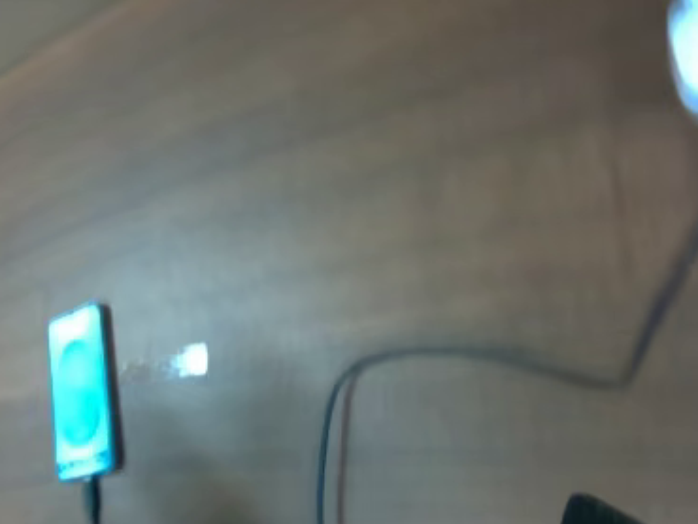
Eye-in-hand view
1. What distance separates the phone at column 87, row 434 from the camera (centimeters)? Use a full sentence.
Along the camera's viewing axis, the phone at column 87, row 434 is 51.0 centimeters out.
2. From end to end, how long is the phone at column 87, row 434 (centimeters)? Use a full sentence.
The length of the phone at column 87, row 434 is about 14.5 centimeters.
